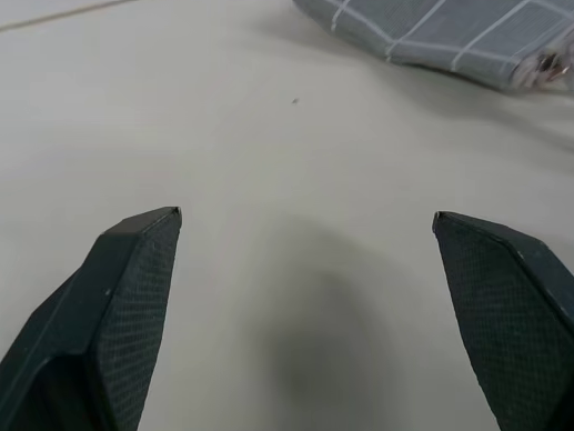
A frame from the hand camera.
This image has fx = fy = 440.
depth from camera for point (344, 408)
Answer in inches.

4.0 inches.

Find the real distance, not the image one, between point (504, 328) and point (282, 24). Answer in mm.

194 millimeters.

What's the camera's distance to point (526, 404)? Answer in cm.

6.7 centimeters.

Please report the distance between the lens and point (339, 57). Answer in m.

0.204 meters.

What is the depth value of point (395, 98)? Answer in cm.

18.4 centimeters.

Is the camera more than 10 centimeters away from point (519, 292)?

No.

